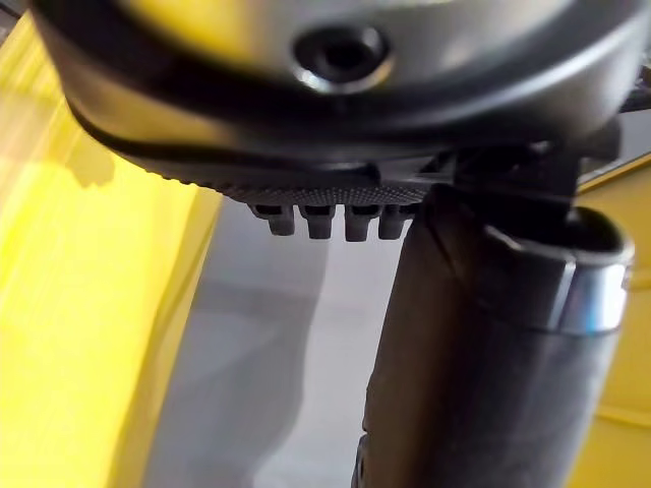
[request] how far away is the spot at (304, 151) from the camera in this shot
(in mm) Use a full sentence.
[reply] The camera sees the spot at (304, 151) at a depth of 53 millimeters.
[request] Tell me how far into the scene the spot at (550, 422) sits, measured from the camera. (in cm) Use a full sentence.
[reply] From where the picture was taken, the spot at (550, 422) is about 5 centimeters away.
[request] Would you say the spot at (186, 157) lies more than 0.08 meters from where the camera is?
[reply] No
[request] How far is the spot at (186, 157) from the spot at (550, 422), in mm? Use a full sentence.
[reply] Taking depth into account, the spot at (186, 157) and the spot at (550, 422) are 79 millimeters apart.
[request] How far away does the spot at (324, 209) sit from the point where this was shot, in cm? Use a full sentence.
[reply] The camera is separated from the spot at (324, 209) by 11 centimeters.
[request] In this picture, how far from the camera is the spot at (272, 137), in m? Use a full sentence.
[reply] The spot at (272, 137) is at a depth of 0.05 meters.
